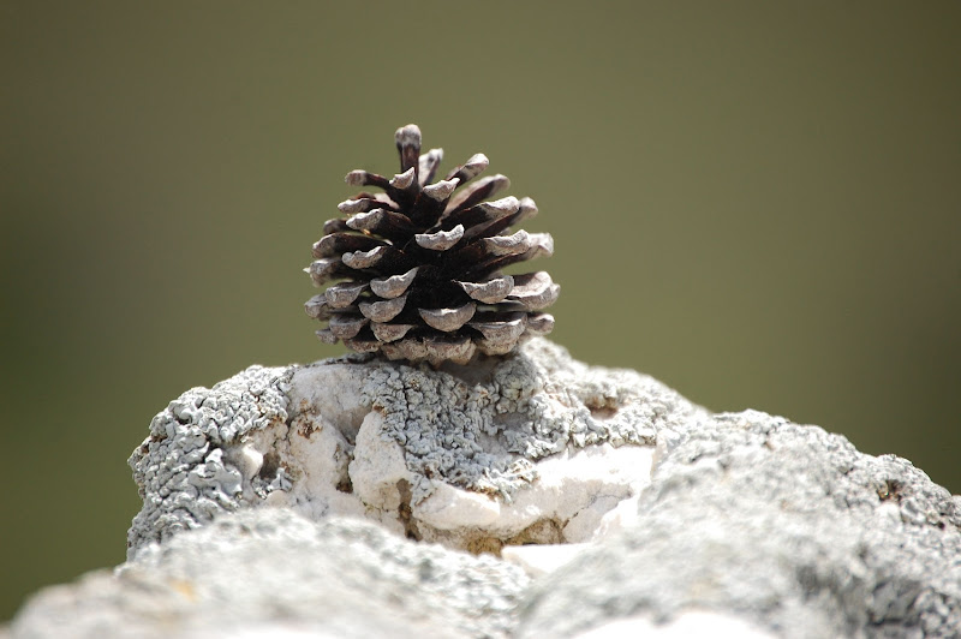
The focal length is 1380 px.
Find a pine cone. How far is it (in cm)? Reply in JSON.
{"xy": [429, 263], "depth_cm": 29.1}
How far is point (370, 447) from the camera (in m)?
0.28
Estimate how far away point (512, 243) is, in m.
0.28
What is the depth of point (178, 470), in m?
0.27
